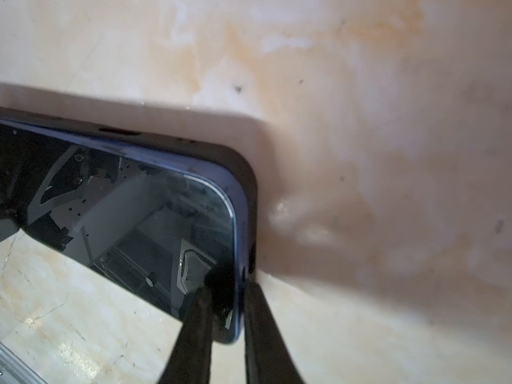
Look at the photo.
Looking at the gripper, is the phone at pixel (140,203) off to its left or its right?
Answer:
left
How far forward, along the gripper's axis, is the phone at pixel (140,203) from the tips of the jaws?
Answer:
1.9 centimetres
